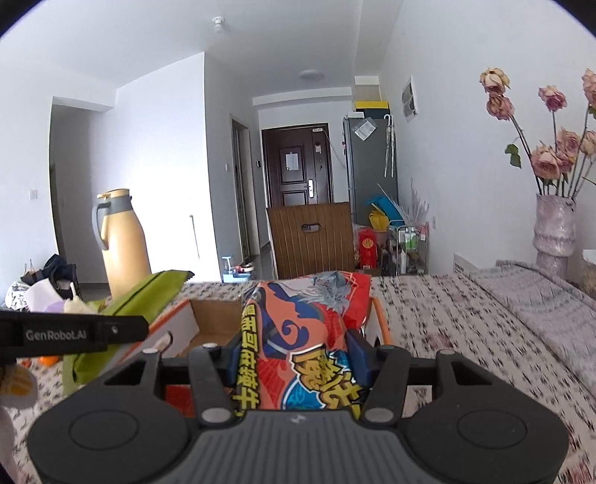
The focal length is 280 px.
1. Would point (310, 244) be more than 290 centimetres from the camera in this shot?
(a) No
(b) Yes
a
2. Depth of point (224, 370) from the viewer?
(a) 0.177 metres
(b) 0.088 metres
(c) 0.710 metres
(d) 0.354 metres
b
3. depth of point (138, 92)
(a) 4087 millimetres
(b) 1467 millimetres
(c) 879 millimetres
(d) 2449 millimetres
d
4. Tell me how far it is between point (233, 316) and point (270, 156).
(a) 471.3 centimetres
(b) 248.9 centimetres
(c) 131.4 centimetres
a
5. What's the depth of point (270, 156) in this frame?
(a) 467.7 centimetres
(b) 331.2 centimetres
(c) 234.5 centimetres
a
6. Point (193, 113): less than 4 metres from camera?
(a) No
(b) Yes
b
